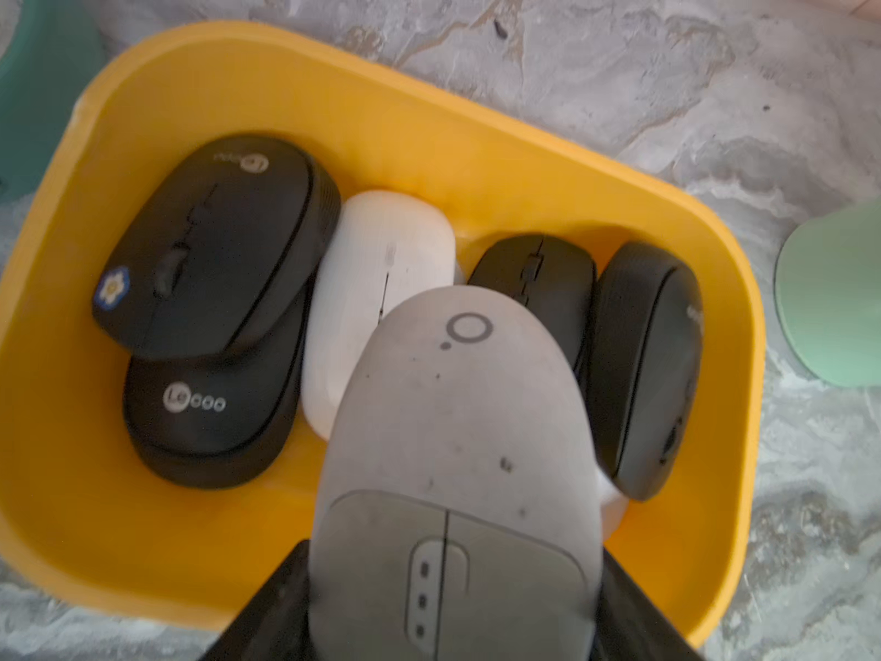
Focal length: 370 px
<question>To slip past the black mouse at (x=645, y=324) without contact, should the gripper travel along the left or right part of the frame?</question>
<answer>Left.</answer>
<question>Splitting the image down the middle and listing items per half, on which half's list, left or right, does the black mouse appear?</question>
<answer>Right.</answer>
